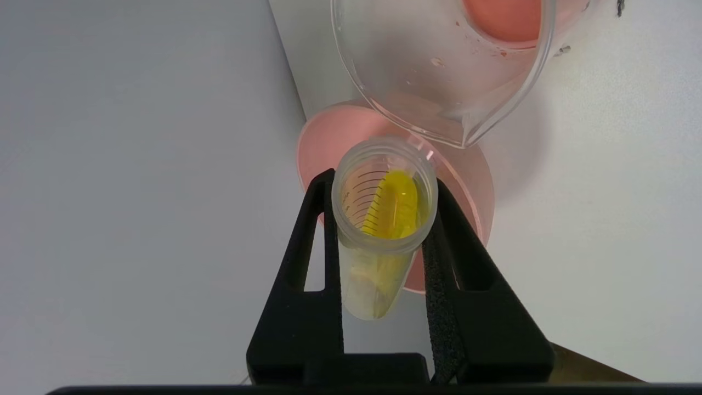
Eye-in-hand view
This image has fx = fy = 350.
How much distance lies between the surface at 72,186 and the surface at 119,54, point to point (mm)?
90 millimeters
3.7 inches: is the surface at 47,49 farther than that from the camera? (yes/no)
yes
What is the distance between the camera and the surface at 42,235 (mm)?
218 millimeters
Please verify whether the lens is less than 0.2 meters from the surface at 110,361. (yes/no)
no
